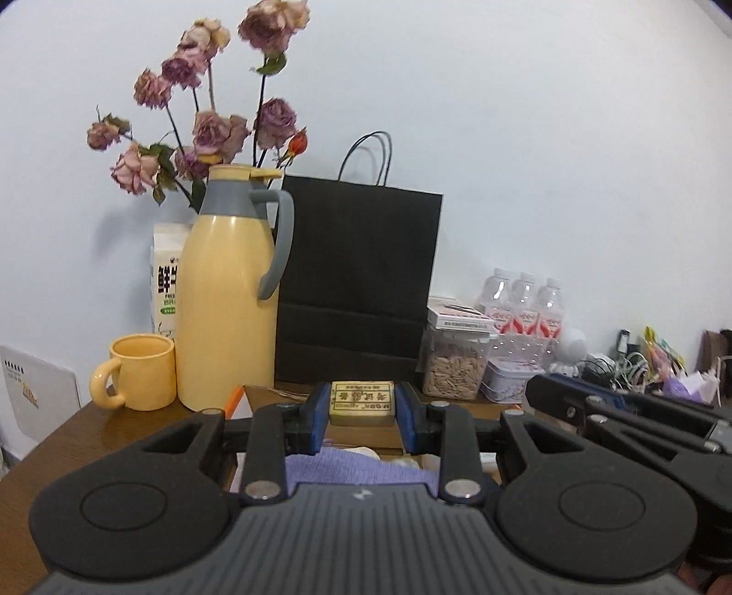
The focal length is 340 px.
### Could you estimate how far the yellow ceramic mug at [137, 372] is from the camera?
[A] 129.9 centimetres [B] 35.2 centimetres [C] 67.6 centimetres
B

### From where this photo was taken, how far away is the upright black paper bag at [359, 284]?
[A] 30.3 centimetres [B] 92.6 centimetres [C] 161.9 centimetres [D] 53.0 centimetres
D

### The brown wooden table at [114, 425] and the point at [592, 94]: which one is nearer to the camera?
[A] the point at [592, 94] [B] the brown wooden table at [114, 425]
B

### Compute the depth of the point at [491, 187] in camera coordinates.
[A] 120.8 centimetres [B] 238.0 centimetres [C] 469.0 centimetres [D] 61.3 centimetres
D

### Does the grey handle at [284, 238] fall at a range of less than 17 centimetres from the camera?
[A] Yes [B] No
B

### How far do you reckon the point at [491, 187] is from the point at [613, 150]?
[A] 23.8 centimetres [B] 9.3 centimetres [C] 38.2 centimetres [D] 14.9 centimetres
C

